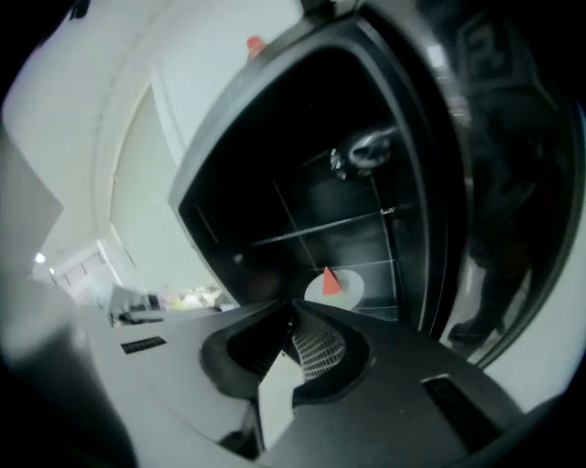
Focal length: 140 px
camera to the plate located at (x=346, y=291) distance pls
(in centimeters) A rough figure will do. 33 centimeters
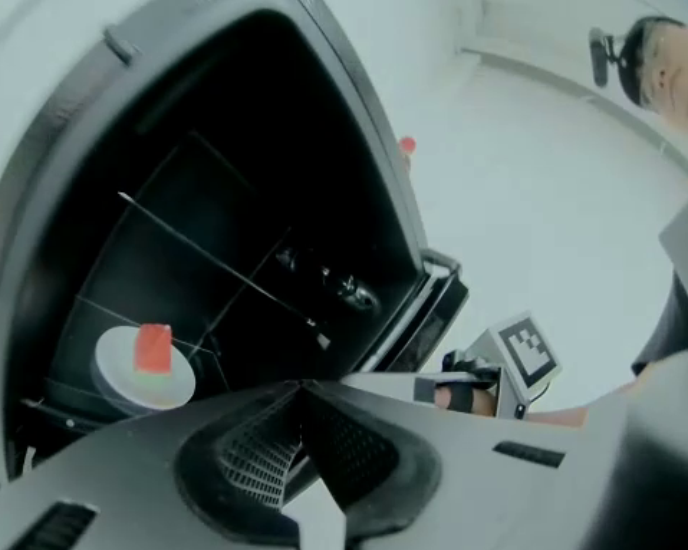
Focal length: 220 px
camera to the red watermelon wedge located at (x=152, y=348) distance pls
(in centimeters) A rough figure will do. 22 centimeters
